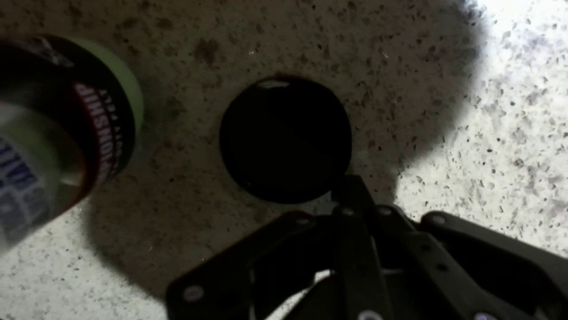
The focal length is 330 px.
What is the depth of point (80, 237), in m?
0.243
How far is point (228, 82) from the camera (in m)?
0.185
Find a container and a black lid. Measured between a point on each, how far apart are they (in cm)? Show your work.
Container: at (101, 129), depth ≈ 13.4 cm
Black lid: at (284, 140), depth ≈ 18.2 cm
Difference across the image ≈ 7.5 cm
Depth difference = 18.2 − 13.4 = 4.8 cm
Total distance = √(difference across the image² + depth difference²) = √(7.5² + 4.8²) = 8.9 cm
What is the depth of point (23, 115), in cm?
11.0
